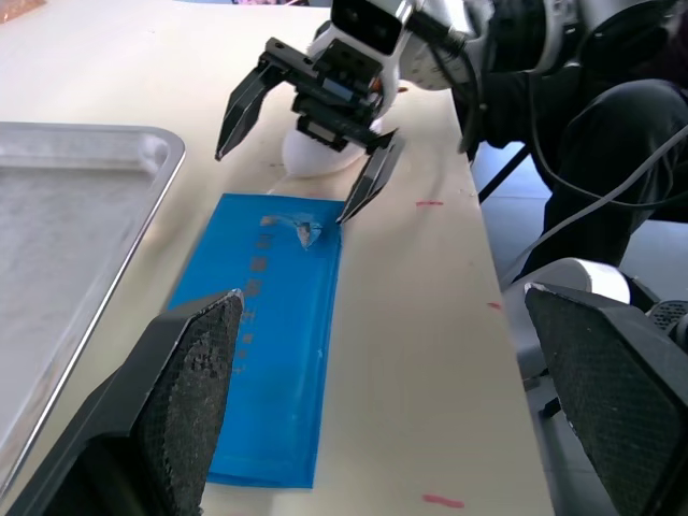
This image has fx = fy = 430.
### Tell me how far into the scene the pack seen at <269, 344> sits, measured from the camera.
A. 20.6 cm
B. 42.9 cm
A

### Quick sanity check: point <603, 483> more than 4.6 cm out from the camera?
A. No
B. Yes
B

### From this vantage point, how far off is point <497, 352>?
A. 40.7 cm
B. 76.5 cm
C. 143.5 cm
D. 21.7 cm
D

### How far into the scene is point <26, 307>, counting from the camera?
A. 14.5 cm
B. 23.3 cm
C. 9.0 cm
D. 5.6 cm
B

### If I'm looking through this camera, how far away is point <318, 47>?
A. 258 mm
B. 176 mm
A

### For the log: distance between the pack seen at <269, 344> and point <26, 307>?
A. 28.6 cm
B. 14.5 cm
B

